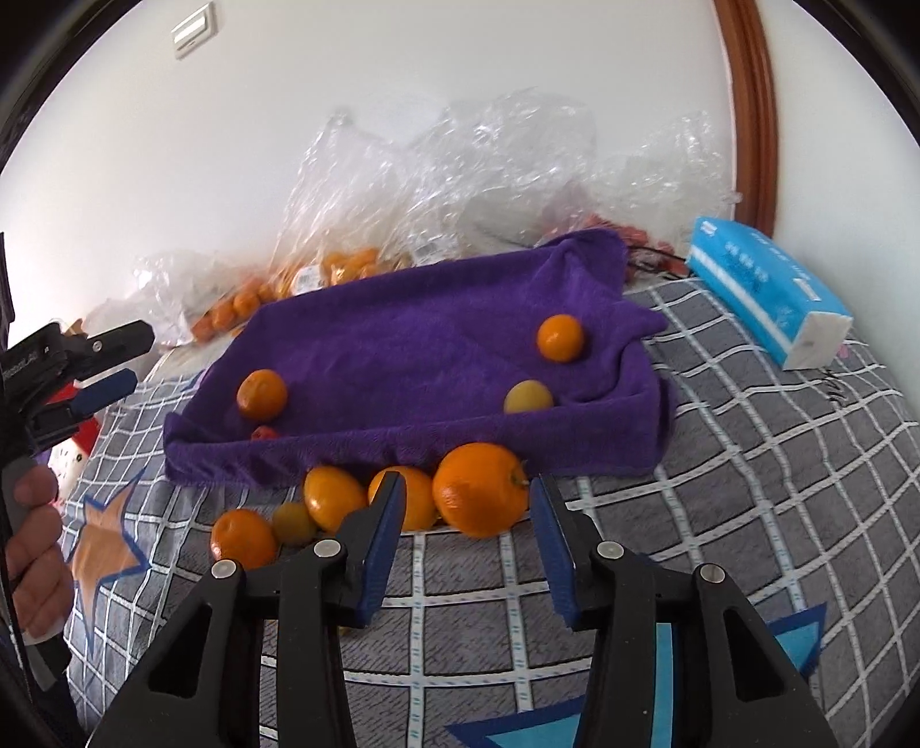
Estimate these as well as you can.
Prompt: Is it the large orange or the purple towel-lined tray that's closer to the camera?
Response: large orange

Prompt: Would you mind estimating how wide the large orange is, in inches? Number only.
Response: 1.6

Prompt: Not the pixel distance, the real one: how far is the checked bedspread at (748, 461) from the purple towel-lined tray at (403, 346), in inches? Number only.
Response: 10.1

